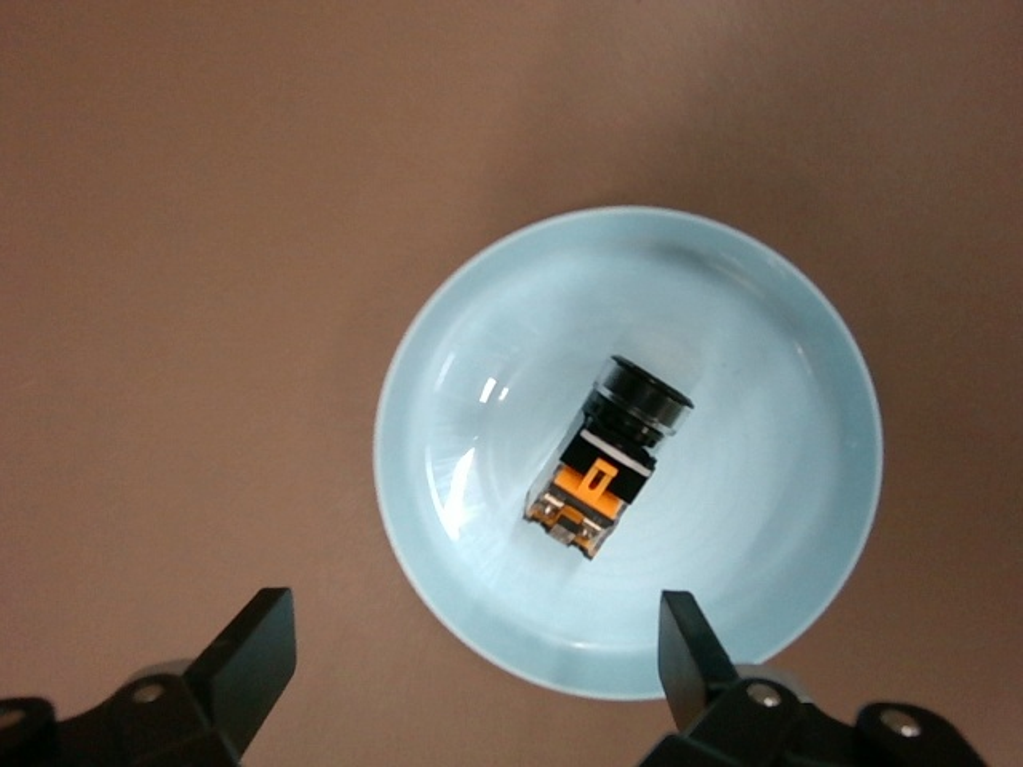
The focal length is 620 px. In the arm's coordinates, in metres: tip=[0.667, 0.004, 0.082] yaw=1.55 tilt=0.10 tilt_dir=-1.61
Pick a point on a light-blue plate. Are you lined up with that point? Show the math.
Light-blue plate: at (752, 518)
Spot straight below the gripper: (510, 531)
Offset right in the picture ≈ 0.092 m
Offset up in the picture ≈ 0.005 m
Picture right, in the arm's axes = (cos(yaw), sin(yaw)) = (cos(1.55), sin(1.55)) = (0.021, 1.000)
Picture up, in the arm's axes = (-sin(yaw), cos(yaw)) = (-1.000, 0.021)
Move = offset right * picture right + offset up * picture up = 0.092 * (0.021, 1.000) + 0.005 * (-1.000, 0.021) = (-0.003, 0.092) m
Goal = tip + move = (0.667, 0.004) + (-0.003, 0.092) = (0.664, 0.096) m
Distance to move = sqrt((-0.003)^2 + 0.092^2) = 0.092 m
Lined up (within 0.02 m)? 0.092 >= 0.02, so no
